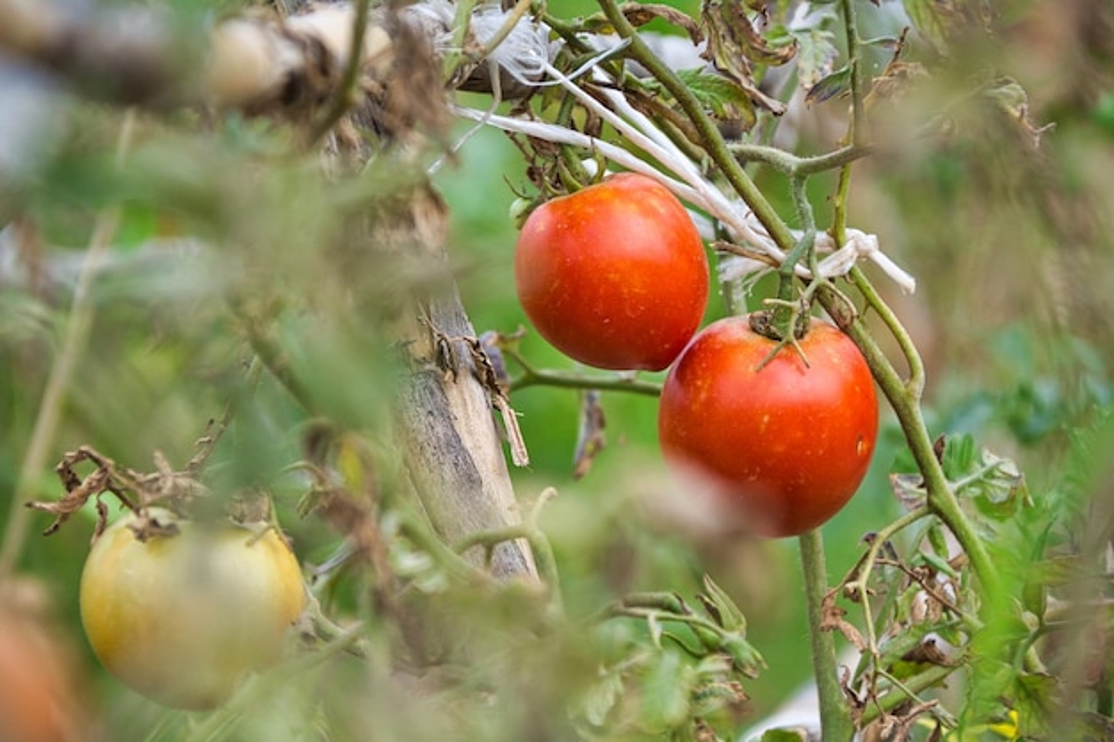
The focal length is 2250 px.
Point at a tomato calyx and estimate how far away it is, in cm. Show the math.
Location: (782, 328)
Opposite edges: (774, 299), (807, 367)
Apparent size = sqrt((807 - 774)^2 + (367 - 299)^2) = 76 px
Physical size ≈ 2.5 cm
Depth = focal length * physical size / apparent size = 2250 * 2.5 / 76 = 74.0 cm
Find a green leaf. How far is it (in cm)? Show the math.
Location: (716, 96)
Opposite edges: (648, 82), (755, 118)
Apparent size = sqrt((755 - 648)^2 + (118 - 82)^2) = 113 px
Physical size ≈ 3.9 cm
Depth = focal length * physical size / apparent size = 2250 * 3.9 / 113 = 77.7 cm
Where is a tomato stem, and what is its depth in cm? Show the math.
Location: (922, 454)
Opposite edges: (833, 290), (997, 596)
Apparent size = sqrt((997 - 833)^2 + (596 - 290)^2) = 347 px
Physical size ≈ 11.6 cm
Depth = focal length * physical size / apparent size = 2250 * 11.6 / 347 = 75.2 cm
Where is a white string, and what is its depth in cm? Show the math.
Location: (687, 182)
Opposite edges: (452, 107), (912, 292)
Apparent size = sqrt((912 - 452)^2 + (292 - 107)^2) = 496 px
Physical size ≈ 16.8 cm
Depth = focal length * physical size / apparent size = 2250 * 16.8 / 496 = 76.2 cm
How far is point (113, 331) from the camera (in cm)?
50.0
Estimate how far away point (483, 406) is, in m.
0.765
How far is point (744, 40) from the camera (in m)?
0.767
